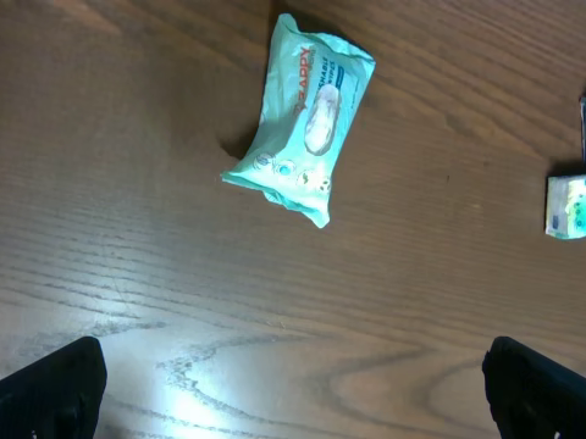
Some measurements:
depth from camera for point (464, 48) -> roughly 311 mm
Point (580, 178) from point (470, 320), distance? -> roughly 151 mm
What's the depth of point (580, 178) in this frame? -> roughly 332 mm
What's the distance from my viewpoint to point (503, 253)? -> roughly 350 mm
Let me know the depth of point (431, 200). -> roughly 322 mm
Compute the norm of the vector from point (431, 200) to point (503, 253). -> roughly 91 mm
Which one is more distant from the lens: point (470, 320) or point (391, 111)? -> point (470, 320)
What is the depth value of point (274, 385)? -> roughly 307 mm
